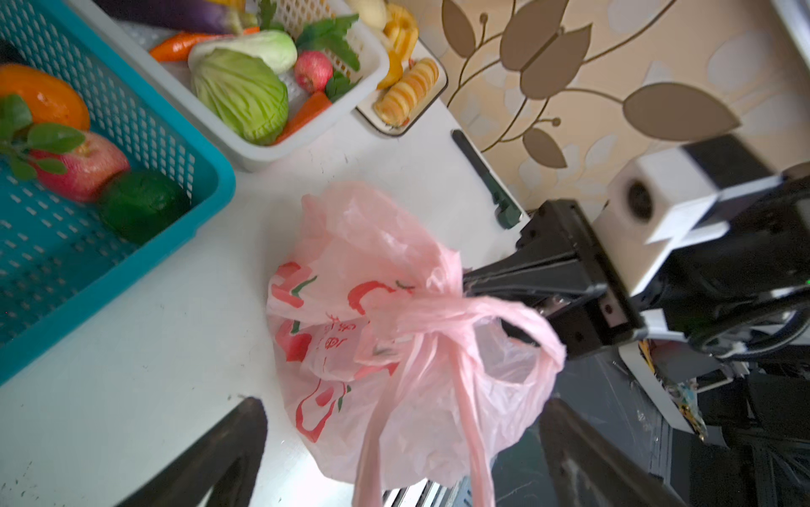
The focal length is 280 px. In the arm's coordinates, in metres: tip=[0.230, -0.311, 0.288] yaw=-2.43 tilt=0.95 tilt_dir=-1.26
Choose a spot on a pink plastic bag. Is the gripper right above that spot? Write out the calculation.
Pink plastic bag: at (411, 389)
Spot straight below the gripper: (286, 387)
Gap right in the image ~ 0.022 m
Gap up in the image ~ 0.006 m
Image right, in the arm's axes = (cos(yaw), sin(yaw)) = (cos(-2.43), sin(-2.43)) = (-0.757, -0.653)
Image up, in the arm's axes = (-sin(yaw), cos(yaw)) = (0.653, -0.757)
Move = gap right * image right + gap up * image up = 0.022 * (-0.757, -0.653) + 0.006 * (0.653, -0.757) = (-0.013, -0.019) m
Target = tip + move = (0.230, -0.311) + (-0.013, -0.019) = (0.217, -0.330) m
Distance to move = sqrt((-0.013)**2 + (-0.019)**2) = 0.023 m
Lined up (within 0.02 m)? 0.023 >= 0.02, so no
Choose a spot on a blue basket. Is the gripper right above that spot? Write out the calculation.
Blue basket: at (68, 266)
Spot straight below the gripper: (286, 387)
Gap right in the image ~ -0.203 m
Gap up in the image ~ 0.101 m
Image right, in the arm's axes = (cos(yaw), sin(yaw)) = (cos(-2.43), sin(-2.43)) = (-0.757, -0.653)
Image up, in the arm's axes = (-sin(yaw), cos(yaw)) = (0.653, -0.757)
Move = gap right * image right + gap up * image up = -0.203 * (-0.757, -0.653) + 0.101 * (0.653, -0.757) = (0.220, 0.056) m
Target = tip + move = (0.230, -0.311) + (0.220, 0.056) = (0.450, -0.255) m
Distance to move = sqrt(0.220**2 + 0.056**2) = 0.227 m
Lined up (within 0.02 m)? 0.227 >= 0.02, so no
